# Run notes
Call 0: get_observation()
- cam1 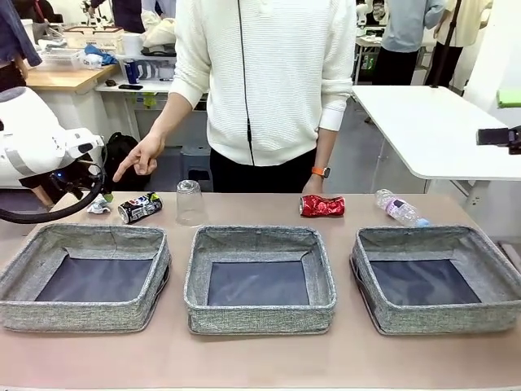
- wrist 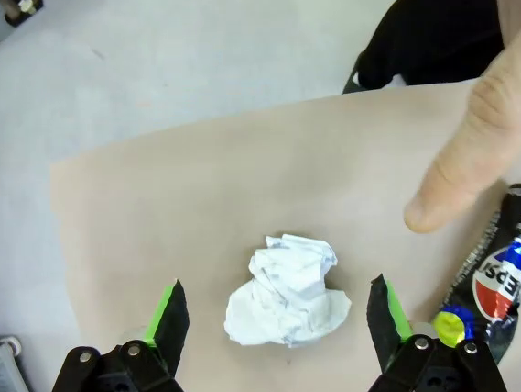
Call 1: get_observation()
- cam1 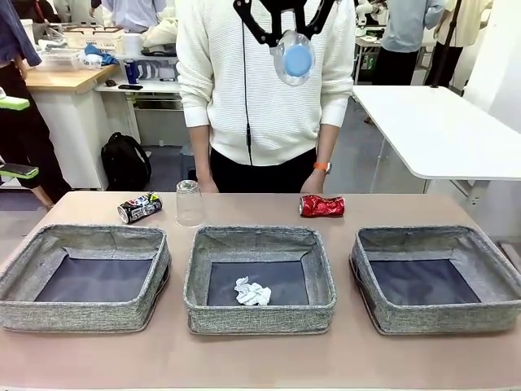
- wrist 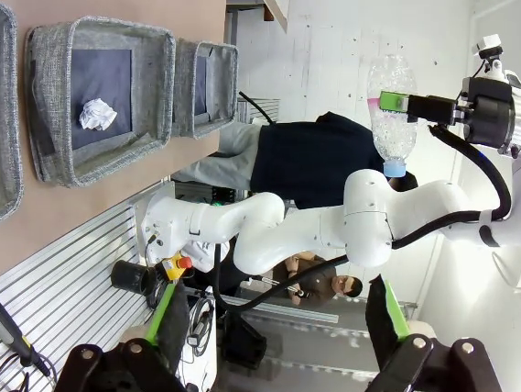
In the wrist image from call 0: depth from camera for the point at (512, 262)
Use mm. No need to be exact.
135 millimetres
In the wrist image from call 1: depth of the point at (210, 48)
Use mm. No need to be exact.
851 millimetres
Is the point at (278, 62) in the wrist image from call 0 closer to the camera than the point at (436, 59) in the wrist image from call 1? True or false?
true
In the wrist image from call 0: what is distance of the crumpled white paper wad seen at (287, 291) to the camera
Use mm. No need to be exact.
147 millimetres
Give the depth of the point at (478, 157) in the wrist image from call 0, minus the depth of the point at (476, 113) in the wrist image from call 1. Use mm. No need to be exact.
-258 millimetres
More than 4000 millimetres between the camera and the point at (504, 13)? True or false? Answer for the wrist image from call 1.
false
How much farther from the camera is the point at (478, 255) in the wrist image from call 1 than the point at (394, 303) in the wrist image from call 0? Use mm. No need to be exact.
2406 millimetres
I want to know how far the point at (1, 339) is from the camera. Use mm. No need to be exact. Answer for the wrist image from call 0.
1092 millimetres
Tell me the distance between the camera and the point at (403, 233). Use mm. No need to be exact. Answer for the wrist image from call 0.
177 millimetres
